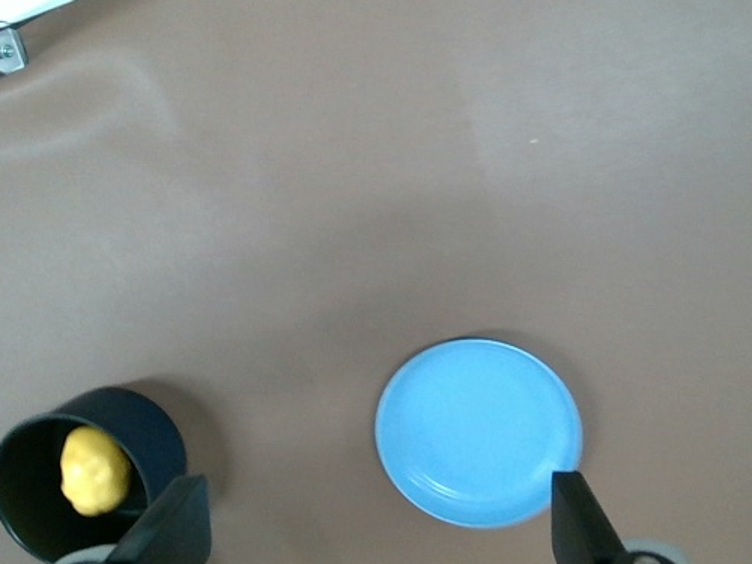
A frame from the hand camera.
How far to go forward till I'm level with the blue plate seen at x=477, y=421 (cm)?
40.6 centimetres
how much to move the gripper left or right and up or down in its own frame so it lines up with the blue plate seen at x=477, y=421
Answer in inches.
2.9 inches right, 5.5 inches down
